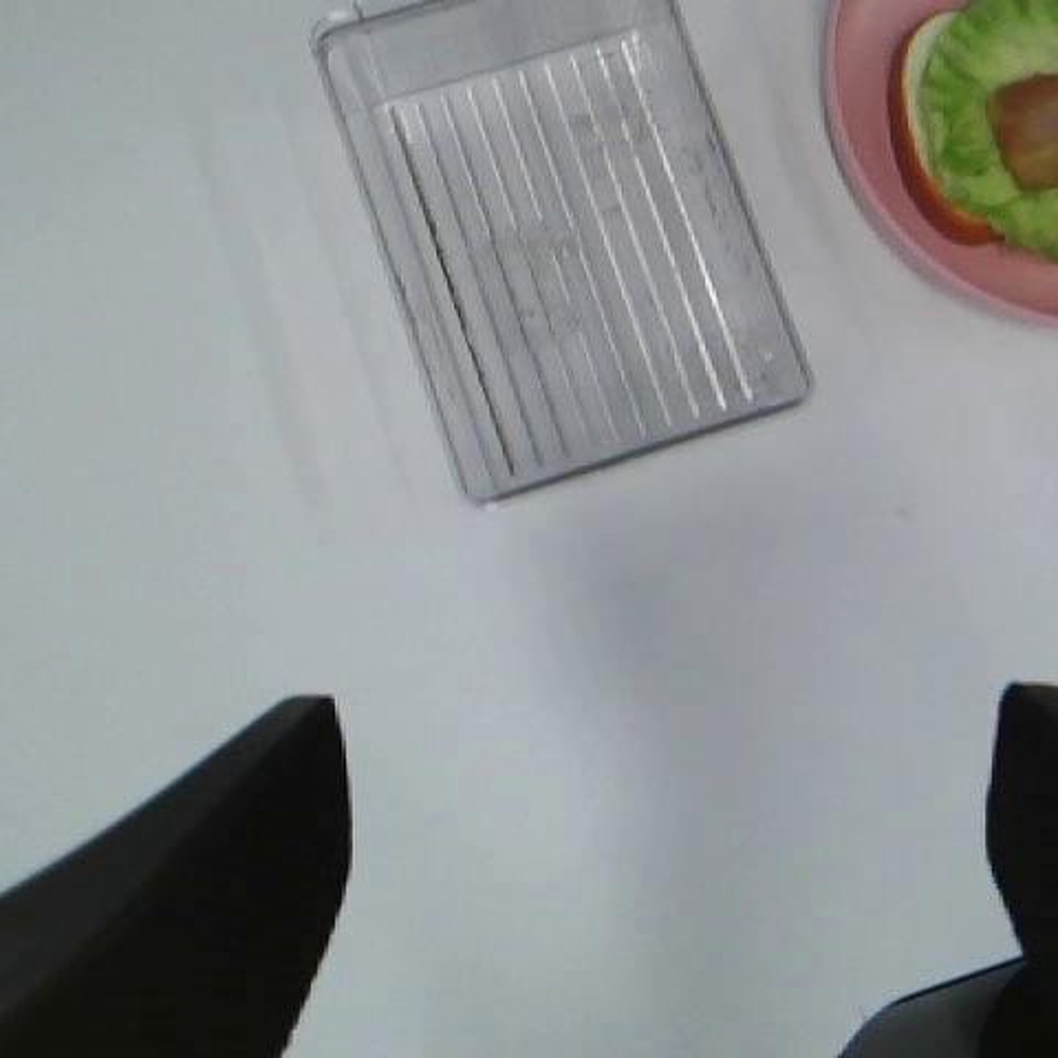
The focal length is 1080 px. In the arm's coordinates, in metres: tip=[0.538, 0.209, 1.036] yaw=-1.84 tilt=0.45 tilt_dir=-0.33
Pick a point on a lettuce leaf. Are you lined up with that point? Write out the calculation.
Lettuce leaf: at (1001, 42)
Spot straight below the gripper: (626, 631)
Error right in the image: about 0.142 m
Error up in the image: about 0.231 m
Image right, in the arm's axes = (cos(yaw), sin(yaw)) = (cos(-1.84), sin(-1.84)) = (-0.266, -0.964)
Image up, in the arm's axes = (-sin(yaw), cos(yaw)) = (0.964, -0.266)
Move = error right * image right + error up * image up = 0.142 * (-0.266, -0.964) + 0.231 * (0.964, -0.266) = (0.185, -0.198) m
Goal = tip + move = (0.538, 0.209) + (0.185, -0.198) = (0.723, 0.011) m
Distance to move = sqrt(0.185^2 + (-0.198)^2) = 0.271 m
Lined up (within 0.02 m)? 0.271 >= 0.02, so no
